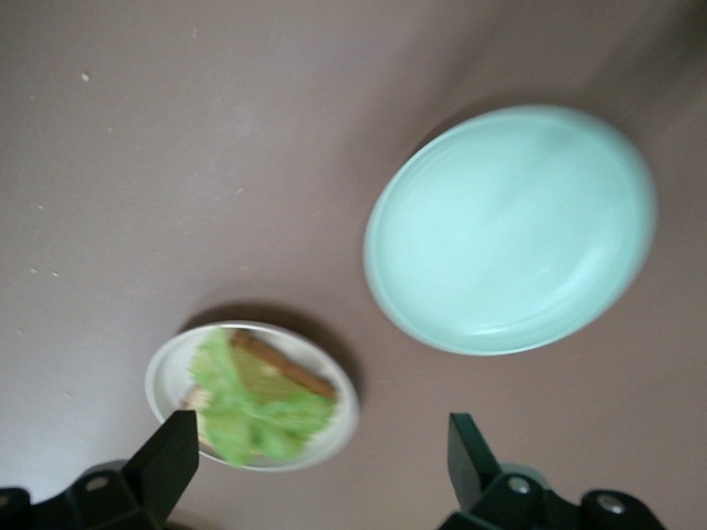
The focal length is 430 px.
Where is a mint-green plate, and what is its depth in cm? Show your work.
Location: (509, 232)
Endpoints: (380, 306), (640, 157)
Size in the image = sqrt((640 - 380)^2 + (306 - 157)^2) = 300 px
Physical size: about 21.7 cm
Distance from the camera = focal length * physical size / size in the image = 430 * 21.7 / 300 = 31.1 cm
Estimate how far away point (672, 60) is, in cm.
26.8
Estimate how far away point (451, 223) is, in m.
0.327
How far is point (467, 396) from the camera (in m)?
0.427
